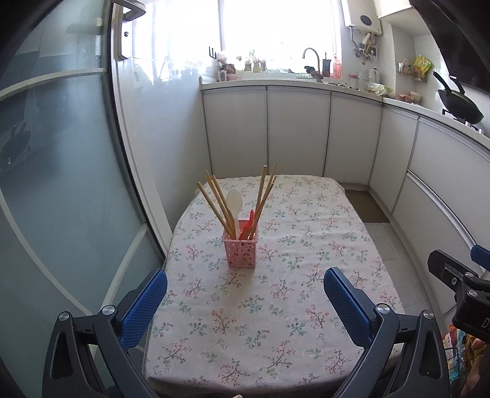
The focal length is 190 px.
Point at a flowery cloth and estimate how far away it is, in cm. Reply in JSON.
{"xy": [262, 329], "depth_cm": 33.5}
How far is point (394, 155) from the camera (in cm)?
87.1
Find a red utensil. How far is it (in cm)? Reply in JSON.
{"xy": [249, 224], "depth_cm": 42.9}
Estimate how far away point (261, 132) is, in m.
1.131
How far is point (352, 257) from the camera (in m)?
0.461
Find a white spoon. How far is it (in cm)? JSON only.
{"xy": [233, 198], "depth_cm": 40.8}
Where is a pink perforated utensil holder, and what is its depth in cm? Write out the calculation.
Position in the image: (240, 252)
Opposite edges: (225, 248), (255, 248)
Apparent size = 255 - 225 = 30 px
True size ≈ 7.0 cm
Distance from the camera = focal length · true size / apparent size = 190 · 7.0 / 30 = 44.3 cm
